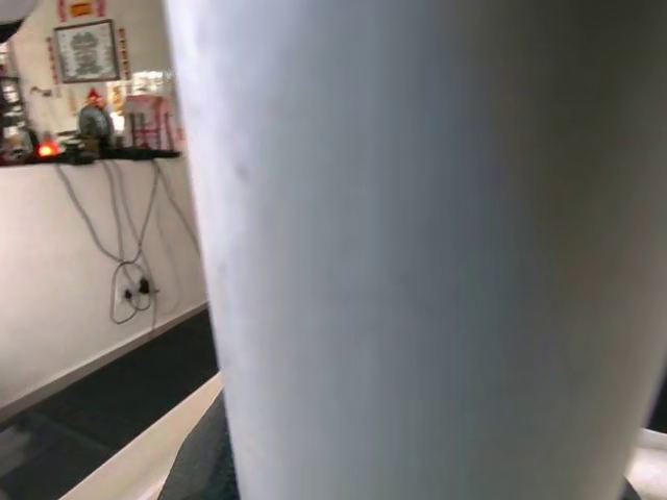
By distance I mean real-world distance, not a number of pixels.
The segment joining point x=249, y=222 and point x=579, y=382 has a length of 4.8 centimetres.
Going straight from point x=231, y=290 to point x=406, y=358 covers 2.6 centimetres.
The distance between the lens and point x=249, y=222 is 5.4 centimetres.
